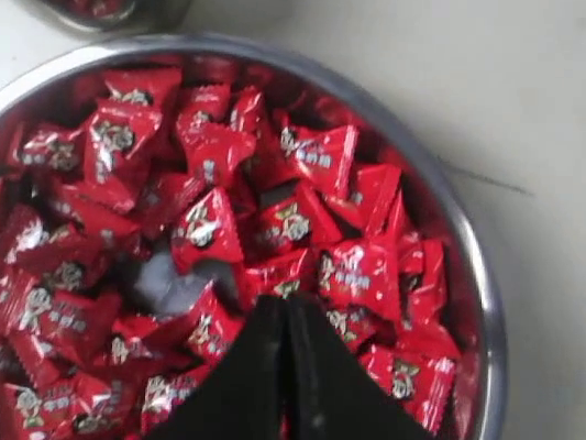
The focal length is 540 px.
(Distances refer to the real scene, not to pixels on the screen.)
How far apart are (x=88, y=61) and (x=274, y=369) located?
0.162 m

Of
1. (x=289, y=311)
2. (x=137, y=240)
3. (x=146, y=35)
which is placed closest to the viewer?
(x=289, y=311)

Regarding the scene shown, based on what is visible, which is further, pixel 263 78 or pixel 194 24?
pixel 194 24

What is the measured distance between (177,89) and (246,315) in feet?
0.309

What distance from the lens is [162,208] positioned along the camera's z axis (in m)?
0.216

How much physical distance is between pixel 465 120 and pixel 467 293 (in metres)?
0.074

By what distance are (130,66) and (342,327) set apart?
128 mm

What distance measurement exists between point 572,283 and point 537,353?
1.20 inches

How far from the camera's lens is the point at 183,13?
0.232 metres

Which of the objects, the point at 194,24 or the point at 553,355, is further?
the point at 194,24

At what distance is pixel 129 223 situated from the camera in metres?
0.201

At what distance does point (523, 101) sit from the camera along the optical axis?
217 mm

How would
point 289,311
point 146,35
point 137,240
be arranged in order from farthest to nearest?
point 137,240, point 146,35, point 289,311

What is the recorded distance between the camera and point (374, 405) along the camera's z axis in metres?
0.076

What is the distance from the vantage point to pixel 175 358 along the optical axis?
221 mm

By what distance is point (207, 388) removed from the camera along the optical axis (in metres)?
0.080

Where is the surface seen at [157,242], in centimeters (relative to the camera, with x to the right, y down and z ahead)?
(-5.8, 1.0, 23.3)

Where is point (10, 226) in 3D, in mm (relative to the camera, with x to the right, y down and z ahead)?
(-114, 2, 220)

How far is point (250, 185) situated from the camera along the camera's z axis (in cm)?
22.1

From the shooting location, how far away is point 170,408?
20.6 centimetres

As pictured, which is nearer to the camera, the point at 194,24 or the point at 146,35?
the point at 146,35

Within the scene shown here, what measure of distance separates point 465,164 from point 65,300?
0.167m

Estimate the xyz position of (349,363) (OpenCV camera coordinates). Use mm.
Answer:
(9, 23, 88)
